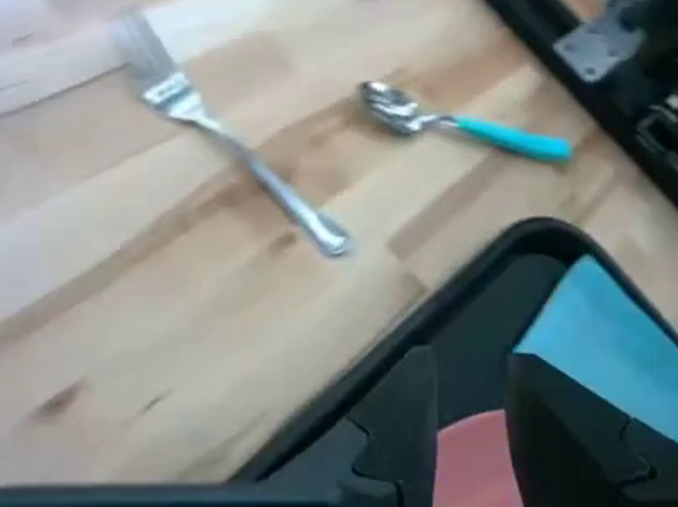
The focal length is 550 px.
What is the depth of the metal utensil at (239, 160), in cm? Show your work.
Actual size ≈ 19.9 cm
Edges: (114, 28), (330, 256)
Size in pixels = √((330 - 114)² + (256 - 28)²) = 314 px
Depth = focal length · actual size / size in pixels = 550 · 19.9 / 314 = 34.9 cm
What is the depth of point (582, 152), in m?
0.50
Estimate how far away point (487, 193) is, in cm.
42.9
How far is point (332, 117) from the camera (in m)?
0.39
